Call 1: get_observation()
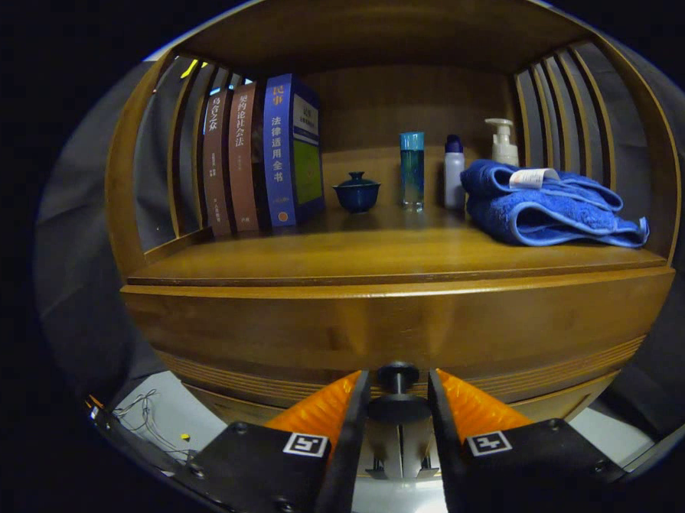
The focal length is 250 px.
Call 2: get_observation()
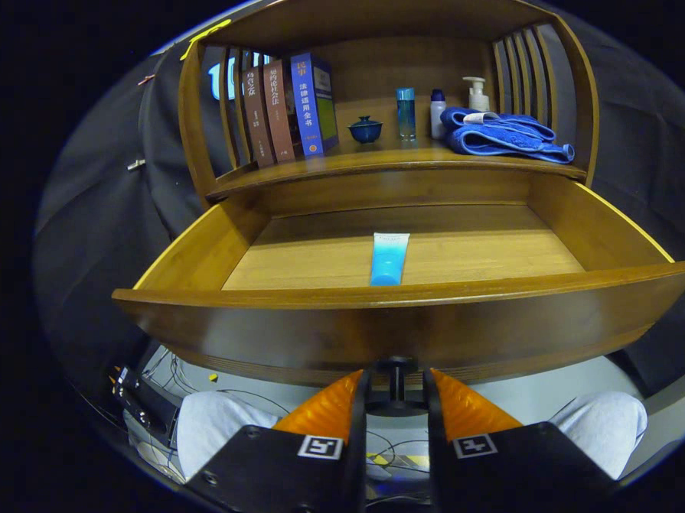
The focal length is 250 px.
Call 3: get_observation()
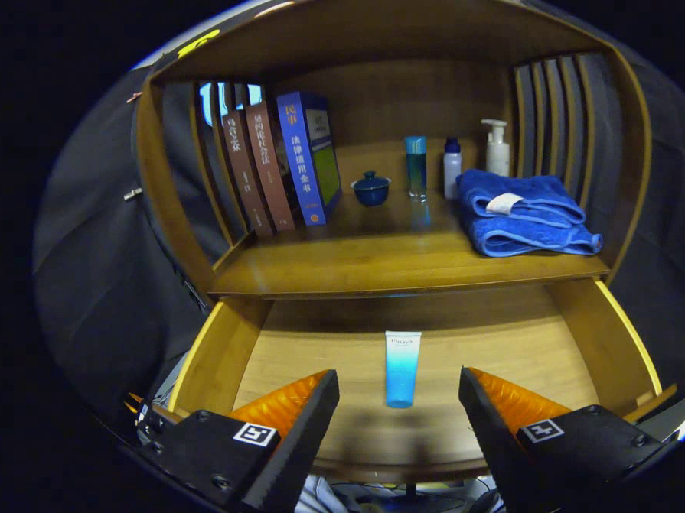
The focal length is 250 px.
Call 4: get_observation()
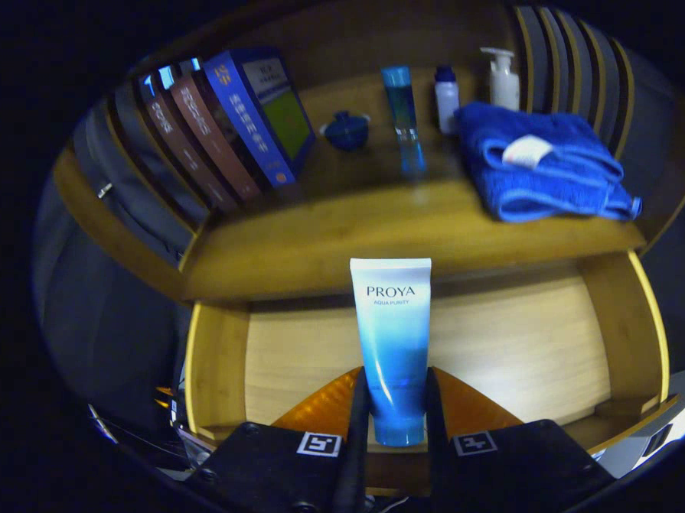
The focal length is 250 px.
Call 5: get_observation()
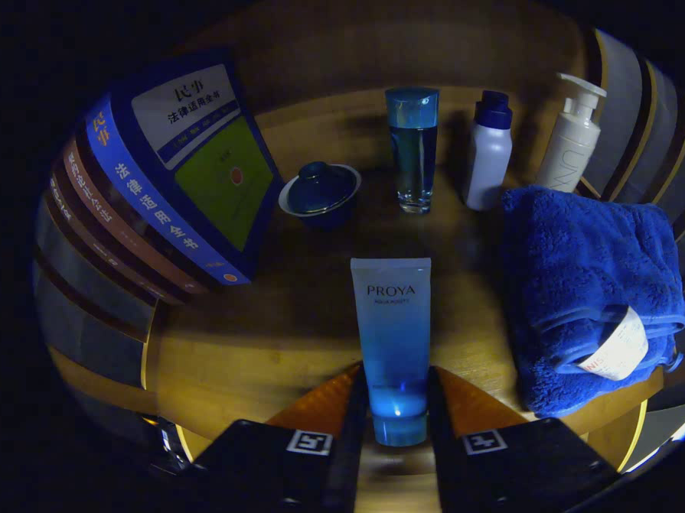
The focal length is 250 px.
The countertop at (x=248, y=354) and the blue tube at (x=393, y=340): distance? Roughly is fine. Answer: 16 centimetres
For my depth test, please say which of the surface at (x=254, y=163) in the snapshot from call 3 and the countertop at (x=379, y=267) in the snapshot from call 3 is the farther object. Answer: the surface at (x=254, y=163) in the snapshot from call 3
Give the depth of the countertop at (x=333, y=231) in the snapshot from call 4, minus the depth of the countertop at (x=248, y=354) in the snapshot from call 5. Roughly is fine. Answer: 5 centimetres
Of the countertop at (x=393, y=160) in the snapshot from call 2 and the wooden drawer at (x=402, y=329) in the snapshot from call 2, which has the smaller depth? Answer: the wooden drawer
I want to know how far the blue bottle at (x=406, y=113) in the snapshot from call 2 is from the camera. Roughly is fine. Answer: 42 centimetres
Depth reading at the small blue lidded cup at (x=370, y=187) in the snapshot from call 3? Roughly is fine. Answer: 42 centimetres
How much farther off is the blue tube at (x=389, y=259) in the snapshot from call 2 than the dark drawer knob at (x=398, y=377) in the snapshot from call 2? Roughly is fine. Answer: 16 centimetres
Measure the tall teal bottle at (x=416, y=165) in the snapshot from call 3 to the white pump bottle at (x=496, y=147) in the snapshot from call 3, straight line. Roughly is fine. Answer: 16 centimetres
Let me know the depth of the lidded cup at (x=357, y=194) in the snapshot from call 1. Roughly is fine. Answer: 35 centimetres
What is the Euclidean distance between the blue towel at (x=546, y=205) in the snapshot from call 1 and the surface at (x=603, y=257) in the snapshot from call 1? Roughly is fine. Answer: 7 centimetres
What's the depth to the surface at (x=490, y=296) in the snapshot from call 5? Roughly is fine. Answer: 18 centimetres
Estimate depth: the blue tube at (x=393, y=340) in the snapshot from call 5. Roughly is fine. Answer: 11 centimetres
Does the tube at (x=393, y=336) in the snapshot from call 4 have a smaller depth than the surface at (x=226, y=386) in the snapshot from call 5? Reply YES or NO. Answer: YES
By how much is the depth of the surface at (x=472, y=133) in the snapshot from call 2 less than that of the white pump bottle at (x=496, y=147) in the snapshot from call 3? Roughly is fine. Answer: 10 centimetres
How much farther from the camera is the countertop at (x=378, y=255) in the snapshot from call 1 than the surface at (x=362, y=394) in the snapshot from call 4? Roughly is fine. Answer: 6 centimetres
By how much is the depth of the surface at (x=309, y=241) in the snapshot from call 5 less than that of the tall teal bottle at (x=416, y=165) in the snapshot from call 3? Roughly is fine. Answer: 15 centimetres
